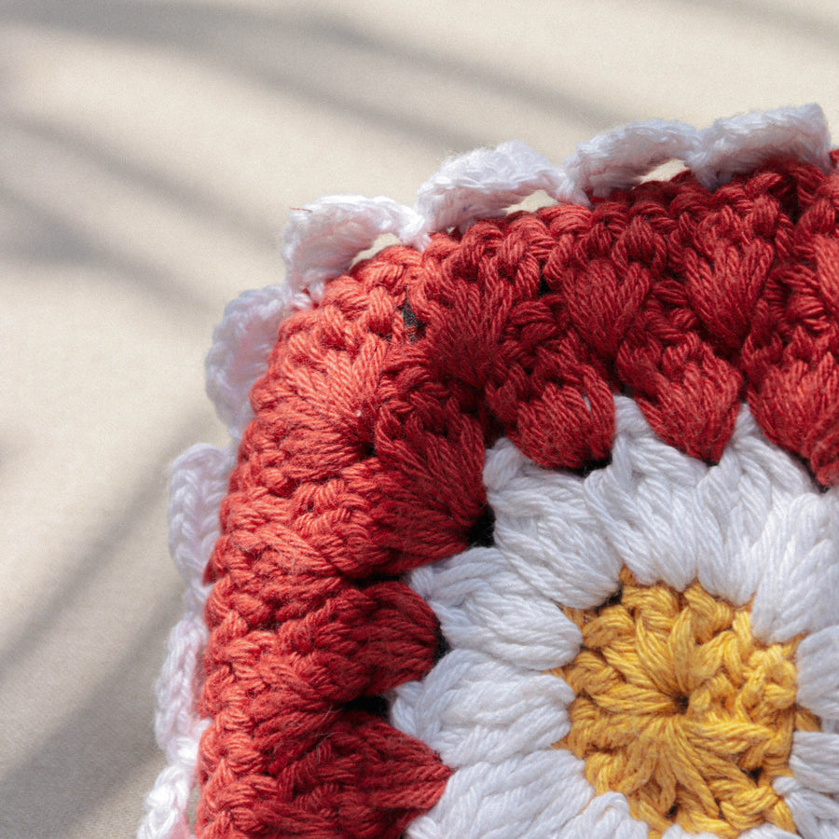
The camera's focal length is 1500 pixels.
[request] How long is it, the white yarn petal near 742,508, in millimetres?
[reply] 15 mm.
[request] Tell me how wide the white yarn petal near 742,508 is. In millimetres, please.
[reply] 8 mm.
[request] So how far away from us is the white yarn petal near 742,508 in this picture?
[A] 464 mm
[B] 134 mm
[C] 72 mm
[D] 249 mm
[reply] B
